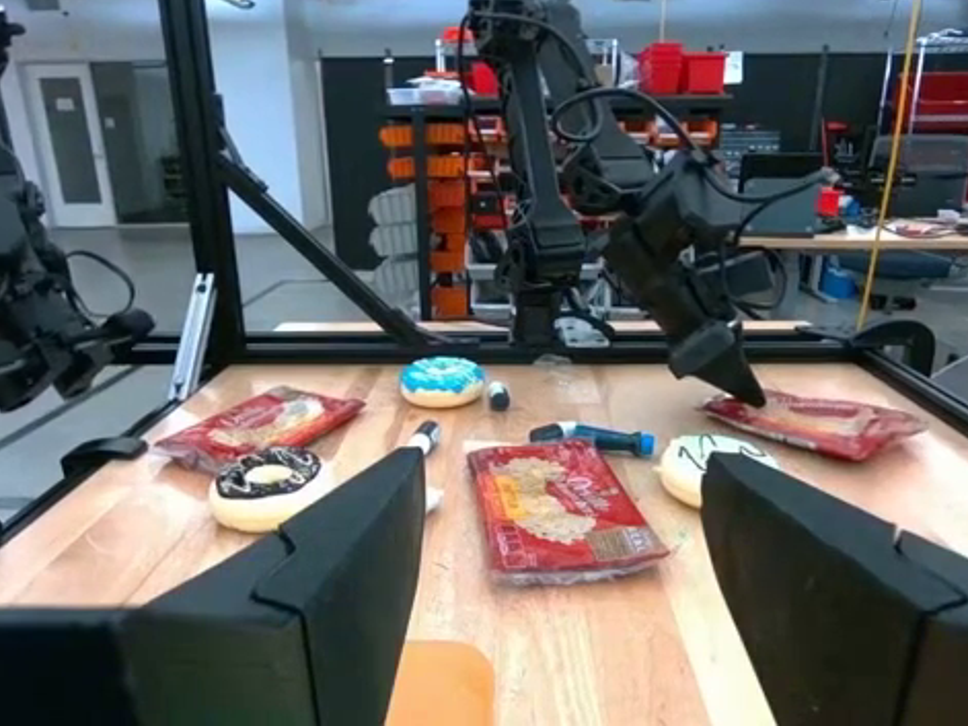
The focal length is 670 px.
- Which one, the sprinkled donut seen at (268, 488) or the pale donut seen at (683, 465), is not the rightmost of the two?
- the sprinkled donut
- If a scanner read the photo column by column starting from the right, which would it reach first: the red snack packet seen at (568, 533) or the sprinkled donut seen at (268, 488)?
- the red snack packet
